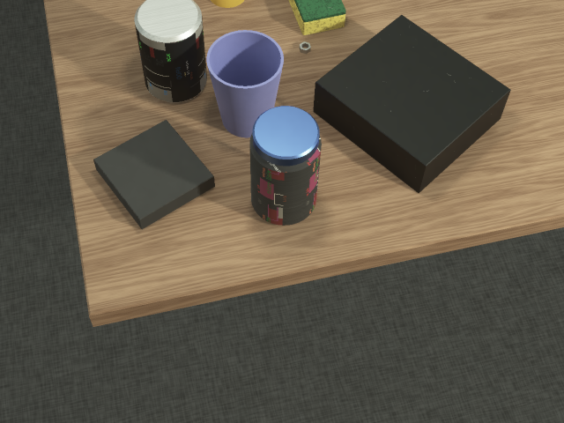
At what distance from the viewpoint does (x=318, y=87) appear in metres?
1.00

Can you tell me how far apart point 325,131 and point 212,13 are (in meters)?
0.23

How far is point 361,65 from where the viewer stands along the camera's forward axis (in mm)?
1008

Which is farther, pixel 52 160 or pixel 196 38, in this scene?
pixel 52 160

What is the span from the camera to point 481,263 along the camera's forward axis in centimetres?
187.1

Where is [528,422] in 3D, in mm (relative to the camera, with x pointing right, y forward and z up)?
(470, 1689, -403)

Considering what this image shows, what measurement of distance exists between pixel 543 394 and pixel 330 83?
0.99 meters

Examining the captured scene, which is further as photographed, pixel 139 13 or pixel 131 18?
pixel 131 18

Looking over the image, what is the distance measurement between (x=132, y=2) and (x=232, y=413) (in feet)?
2.84

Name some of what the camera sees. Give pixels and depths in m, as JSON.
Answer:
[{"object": "box", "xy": [154, 174], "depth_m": 0.964}, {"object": "jar", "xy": [285, 165], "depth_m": 0.860}]

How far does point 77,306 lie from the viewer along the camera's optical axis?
5.914 feet

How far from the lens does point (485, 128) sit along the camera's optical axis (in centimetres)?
101.5

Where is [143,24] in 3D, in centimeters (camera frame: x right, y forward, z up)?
(-15.1, 96.1, 20.3)

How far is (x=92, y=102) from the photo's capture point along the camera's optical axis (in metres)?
1.04

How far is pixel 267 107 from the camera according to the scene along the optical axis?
3.209 ft

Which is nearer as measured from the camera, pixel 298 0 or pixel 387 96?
pixel 387 96

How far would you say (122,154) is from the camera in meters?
0.98

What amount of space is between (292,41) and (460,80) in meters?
0.22
